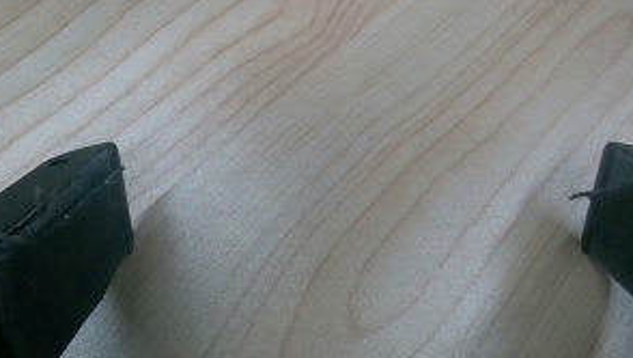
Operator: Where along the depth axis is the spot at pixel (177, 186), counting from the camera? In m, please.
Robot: Roughly 0.108m
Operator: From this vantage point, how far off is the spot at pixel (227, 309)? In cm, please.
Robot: Roughly 9.8cm
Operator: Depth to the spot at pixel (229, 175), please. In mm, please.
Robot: Roughly 109mm
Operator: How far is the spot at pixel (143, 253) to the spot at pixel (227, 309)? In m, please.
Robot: Roughly 0.023m
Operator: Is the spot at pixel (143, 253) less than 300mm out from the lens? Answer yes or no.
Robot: Yes
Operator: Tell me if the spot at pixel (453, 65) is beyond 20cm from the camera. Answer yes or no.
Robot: No
